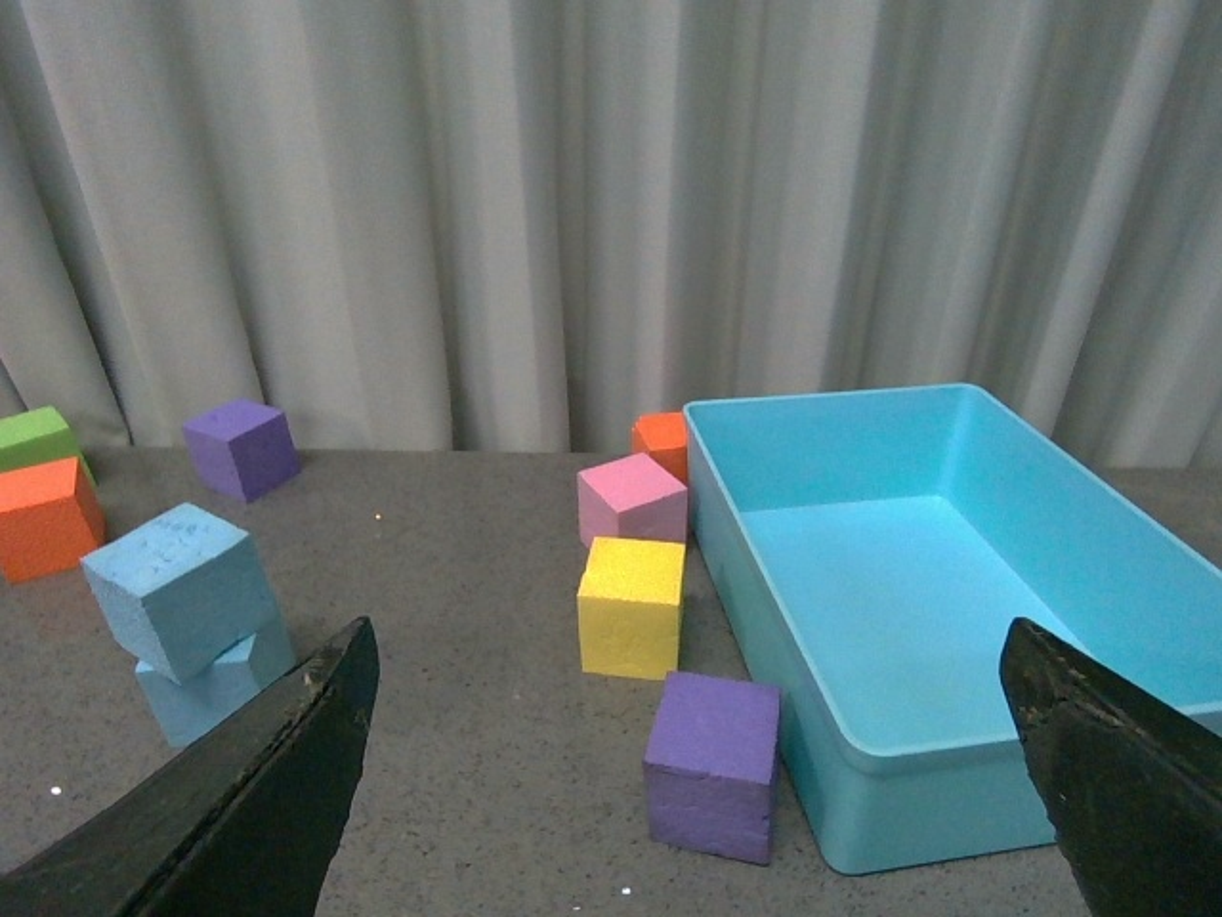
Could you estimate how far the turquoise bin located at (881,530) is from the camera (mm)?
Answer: 597 millimeters.
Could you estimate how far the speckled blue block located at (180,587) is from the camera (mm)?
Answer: 370 millimeters.
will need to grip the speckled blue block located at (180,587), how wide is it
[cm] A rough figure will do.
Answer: 8 centimeters.
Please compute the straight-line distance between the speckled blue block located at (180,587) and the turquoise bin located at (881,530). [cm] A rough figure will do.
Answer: 48 centimeters.
